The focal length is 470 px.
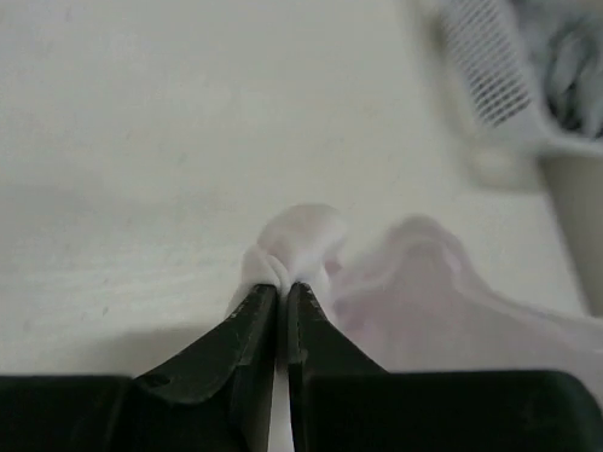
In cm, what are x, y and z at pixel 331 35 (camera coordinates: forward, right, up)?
(51.2, 3.2, 20.4)

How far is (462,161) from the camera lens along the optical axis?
1.925 feet

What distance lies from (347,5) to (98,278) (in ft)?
1.39

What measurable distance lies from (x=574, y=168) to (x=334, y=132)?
45.9cm

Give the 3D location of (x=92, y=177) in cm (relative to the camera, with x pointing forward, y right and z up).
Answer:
(31.2, -13.9, 3.2)

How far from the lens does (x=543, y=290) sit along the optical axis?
0.60 metres

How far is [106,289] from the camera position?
0.29 metres

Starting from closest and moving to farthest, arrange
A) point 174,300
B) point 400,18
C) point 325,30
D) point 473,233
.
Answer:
1. point 174,300
2. point 325,30
3. point 473,233
4. point 400,18

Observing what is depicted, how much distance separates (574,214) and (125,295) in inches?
26.55

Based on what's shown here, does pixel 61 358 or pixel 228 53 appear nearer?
pixel 61 358

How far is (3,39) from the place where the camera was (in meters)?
0.31

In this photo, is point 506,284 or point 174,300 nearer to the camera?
point 174,300

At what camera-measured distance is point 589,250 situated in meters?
0.70

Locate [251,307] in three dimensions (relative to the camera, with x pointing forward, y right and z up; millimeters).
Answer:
(117, -12, -20)

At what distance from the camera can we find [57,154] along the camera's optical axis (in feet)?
1.00

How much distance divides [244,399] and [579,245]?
0.76 meters

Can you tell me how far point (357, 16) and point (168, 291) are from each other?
40.2 cm

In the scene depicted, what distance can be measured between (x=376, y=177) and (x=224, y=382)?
42.5cm

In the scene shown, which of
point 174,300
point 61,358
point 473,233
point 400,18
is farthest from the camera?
point 400,18

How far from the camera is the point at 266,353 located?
0.11 metres

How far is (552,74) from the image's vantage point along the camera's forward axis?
2.089 feet

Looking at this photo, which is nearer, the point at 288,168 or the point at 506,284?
the point at 288,168

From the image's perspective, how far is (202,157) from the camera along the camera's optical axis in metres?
0.37
